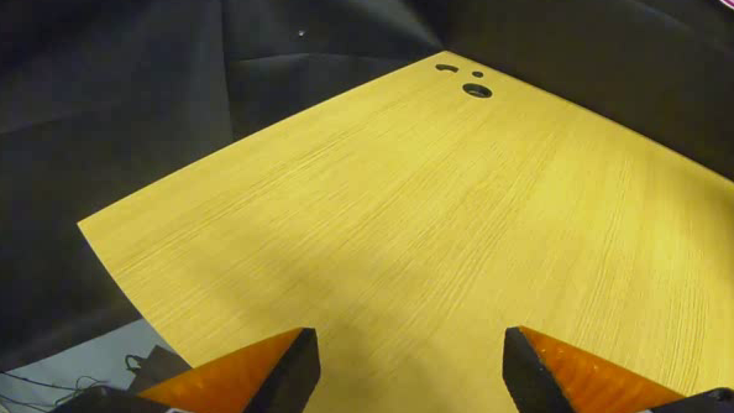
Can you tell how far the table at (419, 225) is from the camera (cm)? 39.8 cm.
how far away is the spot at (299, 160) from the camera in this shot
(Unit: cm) 45.8 cm.
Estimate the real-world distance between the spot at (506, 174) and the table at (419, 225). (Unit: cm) 16.4 cm.
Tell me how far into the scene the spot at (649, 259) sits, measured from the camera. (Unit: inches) 15.1 in.
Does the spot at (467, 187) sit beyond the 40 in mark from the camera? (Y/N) N.
